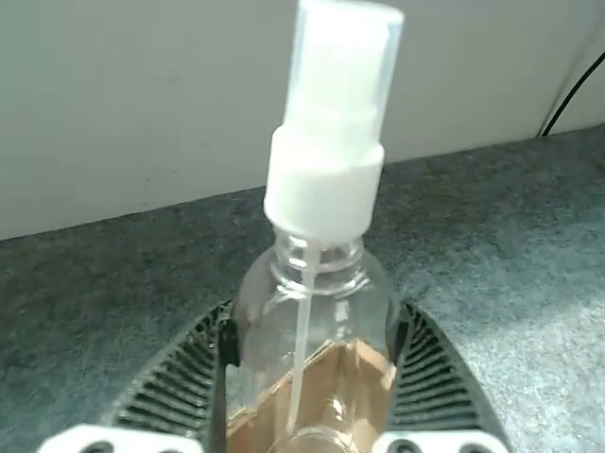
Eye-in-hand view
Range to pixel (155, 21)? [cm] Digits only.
21.4

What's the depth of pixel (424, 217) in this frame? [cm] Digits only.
27.7

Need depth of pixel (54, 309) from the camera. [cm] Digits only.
22.5

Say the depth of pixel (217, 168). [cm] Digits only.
28.1

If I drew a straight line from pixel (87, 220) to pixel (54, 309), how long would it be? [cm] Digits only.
6.9

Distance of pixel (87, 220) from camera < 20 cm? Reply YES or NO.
NO.

